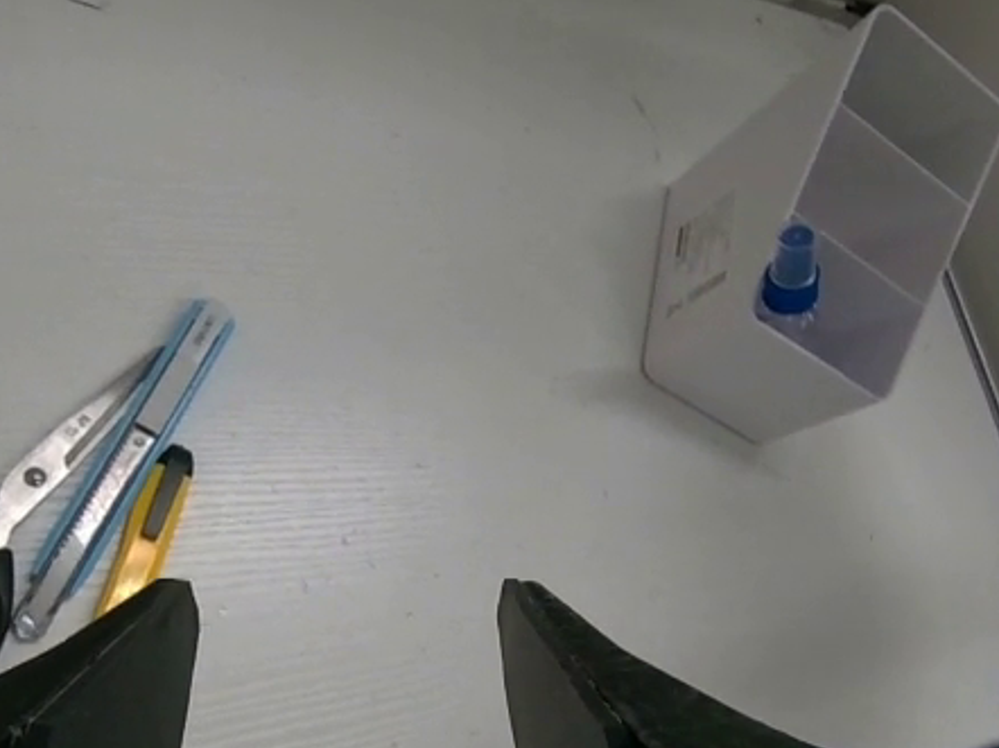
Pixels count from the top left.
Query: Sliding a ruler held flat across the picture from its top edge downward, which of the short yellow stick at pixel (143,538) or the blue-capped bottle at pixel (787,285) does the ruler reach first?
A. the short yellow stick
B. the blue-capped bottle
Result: B. the blue-capped bottle
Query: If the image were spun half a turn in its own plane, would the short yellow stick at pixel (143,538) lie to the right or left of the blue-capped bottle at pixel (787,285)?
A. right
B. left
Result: A. right
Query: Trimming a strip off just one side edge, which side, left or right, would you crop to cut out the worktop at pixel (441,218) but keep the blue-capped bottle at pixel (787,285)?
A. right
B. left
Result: B. left
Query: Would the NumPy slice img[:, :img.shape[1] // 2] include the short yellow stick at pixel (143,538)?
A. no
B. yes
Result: B. yes
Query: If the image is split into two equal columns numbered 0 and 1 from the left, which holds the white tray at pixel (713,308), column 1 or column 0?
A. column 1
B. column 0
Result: A. column 1
